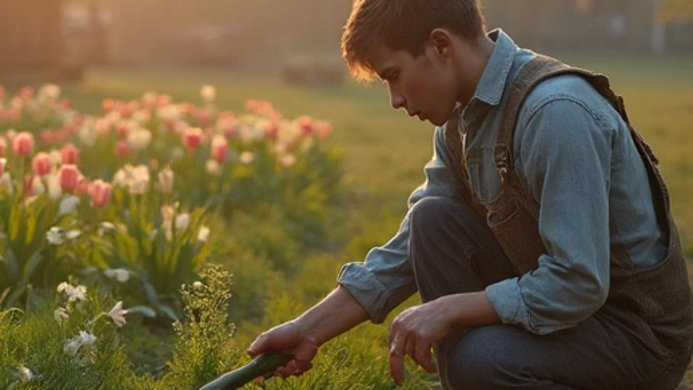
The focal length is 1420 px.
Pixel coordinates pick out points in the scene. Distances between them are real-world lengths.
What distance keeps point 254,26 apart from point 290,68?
69.0 ft

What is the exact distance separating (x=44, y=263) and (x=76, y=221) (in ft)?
1.27

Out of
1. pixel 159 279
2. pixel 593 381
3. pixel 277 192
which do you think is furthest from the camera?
pixel 277 192

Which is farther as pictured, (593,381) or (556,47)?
(556,47)

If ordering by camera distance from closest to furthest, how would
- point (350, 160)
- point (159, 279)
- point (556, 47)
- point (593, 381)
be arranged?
1. point (593, 381)
2. point (159, 279)
3. point (350, 160)
4. point (556, 47)

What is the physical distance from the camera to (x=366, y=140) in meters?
18.3

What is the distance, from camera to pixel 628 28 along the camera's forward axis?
54986 mm

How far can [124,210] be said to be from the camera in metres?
7.16

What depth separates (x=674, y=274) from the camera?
4.63 metres

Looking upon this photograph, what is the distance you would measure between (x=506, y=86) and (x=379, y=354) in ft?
5.91

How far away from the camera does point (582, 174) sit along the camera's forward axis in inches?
167

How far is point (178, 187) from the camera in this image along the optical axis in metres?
9.61

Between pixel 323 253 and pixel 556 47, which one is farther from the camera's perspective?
pixel 556 47

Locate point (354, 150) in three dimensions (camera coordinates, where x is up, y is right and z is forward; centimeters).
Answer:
(53, 9, 1697)

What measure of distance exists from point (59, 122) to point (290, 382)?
8.02 metres

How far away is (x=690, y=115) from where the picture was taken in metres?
23.9

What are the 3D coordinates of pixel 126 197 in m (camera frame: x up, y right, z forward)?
(-0.01, -1.18, 7.53)

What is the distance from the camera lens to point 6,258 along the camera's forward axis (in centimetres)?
647

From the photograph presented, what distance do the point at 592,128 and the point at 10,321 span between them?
2.40 m

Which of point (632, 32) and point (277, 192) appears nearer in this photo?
point (277, 192)

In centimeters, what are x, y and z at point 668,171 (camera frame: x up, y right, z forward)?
(25, 331, 1532)

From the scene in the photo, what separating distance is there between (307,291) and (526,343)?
349 cm

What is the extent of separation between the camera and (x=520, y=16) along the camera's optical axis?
53.1m
